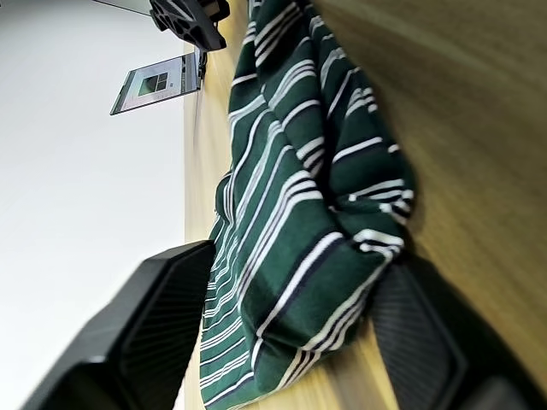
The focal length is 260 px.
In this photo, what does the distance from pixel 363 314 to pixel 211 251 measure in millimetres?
56

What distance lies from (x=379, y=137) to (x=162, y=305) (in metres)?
0.081

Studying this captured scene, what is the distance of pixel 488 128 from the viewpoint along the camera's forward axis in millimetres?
62

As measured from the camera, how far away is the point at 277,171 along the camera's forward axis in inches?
3.79

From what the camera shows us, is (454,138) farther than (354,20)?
No

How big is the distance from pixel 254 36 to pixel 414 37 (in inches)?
3.28

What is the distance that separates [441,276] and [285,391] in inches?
4.12

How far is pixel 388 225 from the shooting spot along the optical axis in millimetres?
76

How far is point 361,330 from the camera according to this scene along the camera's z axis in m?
0.089

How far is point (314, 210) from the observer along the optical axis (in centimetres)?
8.5

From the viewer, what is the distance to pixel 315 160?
94mm

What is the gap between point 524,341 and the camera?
5.2 cm

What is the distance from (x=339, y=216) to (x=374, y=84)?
52mm

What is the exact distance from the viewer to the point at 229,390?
0.499 feet

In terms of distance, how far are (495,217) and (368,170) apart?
0.036 meters

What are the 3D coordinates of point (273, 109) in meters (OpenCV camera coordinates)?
(-0.002, -0.050, 0.116)

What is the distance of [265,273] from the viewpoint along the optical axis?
0.099 meters

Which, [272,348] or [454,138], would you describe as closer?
[454,138]

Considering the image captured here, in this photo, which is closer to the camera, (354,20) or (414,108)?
(414,108)

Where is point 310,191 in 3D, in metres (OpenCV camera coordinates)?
(0.011, -0.010, 0.087)

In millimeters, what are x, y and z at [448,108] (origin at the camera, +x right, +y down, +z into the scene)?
(47, -31, 71)
